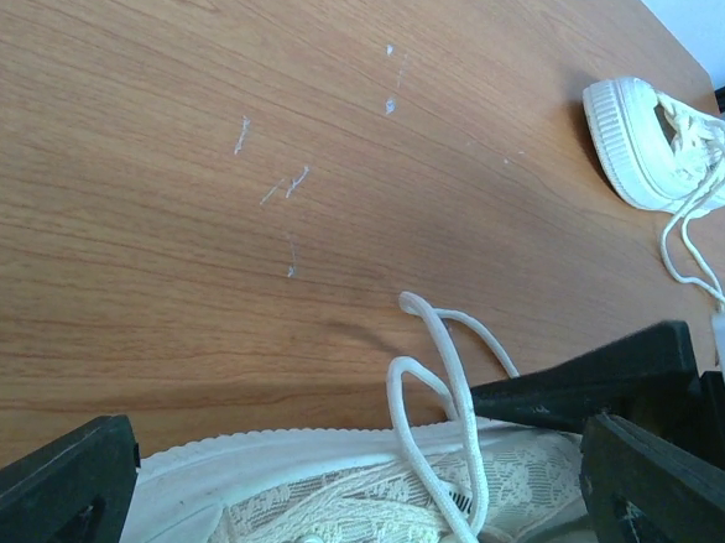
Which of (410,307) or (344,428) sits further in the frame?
(410,307)

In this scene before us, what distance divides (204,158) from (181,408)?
0.093 m

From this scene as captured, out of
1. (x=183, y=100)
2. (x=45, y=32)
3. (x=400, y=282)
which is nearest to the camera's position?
(x=45, y=32)

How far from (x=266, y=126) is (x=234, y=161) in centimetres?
2.5

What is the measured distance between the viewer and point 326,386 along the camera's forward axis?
0.630 feet

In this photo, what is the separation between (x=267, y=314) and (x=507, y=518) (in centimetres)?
11.0

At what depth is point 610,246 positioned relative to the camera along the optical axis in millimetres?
387

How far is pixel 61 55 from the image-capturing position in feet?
0.529

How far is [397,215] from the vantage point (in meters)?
0.244

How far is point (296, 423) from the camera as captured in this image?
180mm

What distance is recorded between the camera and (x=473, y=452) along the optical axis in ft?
0.480

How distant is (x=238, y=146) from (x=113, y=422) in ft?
0.432

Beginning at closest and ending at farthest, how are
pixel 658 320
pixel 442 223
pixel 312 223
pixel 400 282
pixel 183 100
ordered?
pixel 183 100 < pixel 312 223 < pixel 400 282 < pixel 442 223 < pixel 658 320

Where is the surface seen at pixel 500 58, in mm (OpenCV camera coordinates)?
(102, -157, 356)

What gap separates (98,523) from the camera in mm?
87

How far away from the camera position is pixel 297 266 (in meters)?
0.198

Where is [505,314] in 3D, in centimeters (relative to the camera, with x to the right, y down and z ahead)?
(8.1, 2.5, 27.7)

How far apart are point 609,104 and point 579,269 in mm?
137

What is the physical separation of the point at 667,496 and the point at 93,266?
6.16 inches

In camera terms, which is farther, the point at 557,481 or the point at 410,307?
the point at 410,307

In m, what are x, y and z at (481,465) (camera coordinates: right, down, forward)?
(0.036, 0.059, 0.147)

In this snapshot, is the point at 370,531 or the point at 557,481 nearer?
the point at 370,531

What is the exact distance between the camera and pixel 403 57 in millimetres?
283
